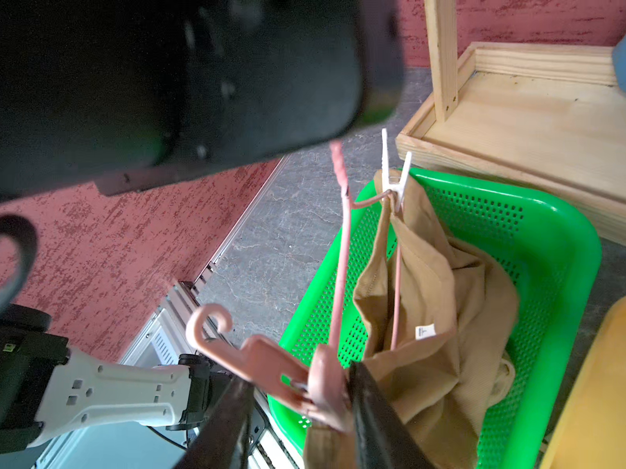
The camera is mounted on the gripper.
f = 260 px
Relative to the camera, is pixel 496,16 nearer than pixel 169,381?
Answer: no
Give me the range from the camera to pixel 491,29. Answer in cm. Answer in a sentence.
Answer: Relative to the camera, pixel 491,29 sits at a depth of 50cm.
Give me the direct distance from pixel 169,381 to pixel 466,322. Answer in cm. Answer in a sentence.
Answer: The actual distance between pixel 169,381 and pixel 466,322 is close to 36cm.
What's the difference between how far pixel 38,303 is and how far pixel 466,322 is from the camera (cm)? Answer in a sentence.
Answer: From the camera, pixel 38,303 is more distant than pixel 466,322 by 16cm.
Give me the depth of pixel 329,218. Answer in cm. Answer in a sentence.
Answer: The estimated depth of pixel 329,218 from the camera is 55cm.
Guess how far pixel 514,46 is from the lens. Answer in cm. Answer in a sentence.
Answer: By my estimate, pixel 514,46 is 47cm from the camera.
